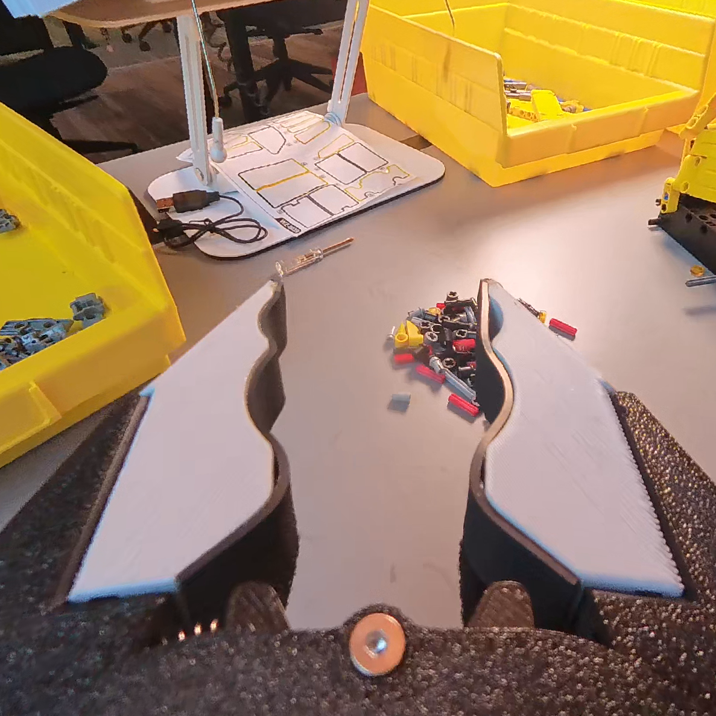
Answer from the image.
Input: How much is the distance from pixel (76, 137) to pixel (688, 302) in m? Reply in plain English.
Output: The distance from pixel (76, 137) to pixel (688, 302) is 2.74 m.
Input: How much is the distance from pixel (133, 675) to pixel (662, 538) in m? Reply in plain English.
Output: The distance from pixel (133, 675) to pixel (662, 538) is 0.07 m.
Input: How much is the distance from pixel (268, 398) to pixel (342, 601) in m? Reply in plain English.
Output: The distance from pixel (268, 398) to pixel (342, 601) is 0.12 m.
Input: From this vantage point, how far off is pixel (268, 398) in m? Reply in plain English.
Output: Pixel (268, 398) appears at a camera distance of 0.10 m.
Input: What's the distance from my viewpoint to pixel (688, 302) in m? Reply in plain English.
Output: The distance from the camera to pixel (688, 302) is 0.28 m.
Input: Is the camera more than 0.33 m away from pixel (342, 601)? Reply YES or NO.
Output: NO.
